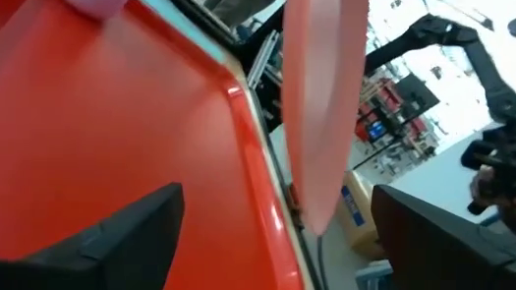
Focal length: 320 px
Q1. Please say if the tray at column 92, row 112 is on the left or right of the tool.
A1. The tray at column 92, row 112? left.

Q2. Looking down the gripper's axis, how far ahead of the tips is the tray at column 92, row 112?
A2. 0.194m from the fingertips.

